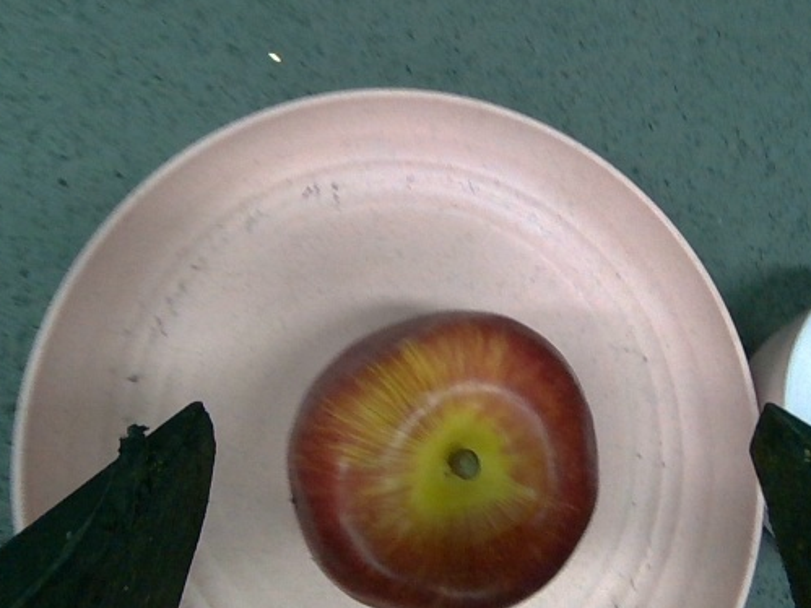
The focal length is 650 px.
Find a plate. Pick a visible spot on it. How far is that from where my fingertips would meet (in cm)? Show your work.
Where the fingertips would meet: at (482, 427), depth ≈ 10.2 cm
Plate: at (337, 217), depth ≈ 22.8 cm
Ahead = object depth − fingertip depth = 22.8 − 10.2 = 12.6 cm
Right of the fingertips ≈ -3.8 cm
Down from the fingertips ≈ -5.1 cm
Distance = √(ahead² + right² + down²) = √(12.6² + (-3.8)² + (-5.1)²) = 14.1 cm
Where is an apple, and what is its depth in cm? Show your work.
Location: (444, 457)
Opposite edges: (297, 509), (592, 429)
Apparent size = √((592 − 297)² + (509 − 429)²) = 306 px
Real size ≈ 7.2 cm
Distance from the camera = focal length × real size ÷ apparent size = 650 × 7.2 ÷ 306 = 15.3 cm
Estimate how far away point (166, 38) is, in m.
0.25
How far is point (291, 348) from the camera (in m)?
0.22
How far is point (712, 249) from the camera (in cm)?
26.8
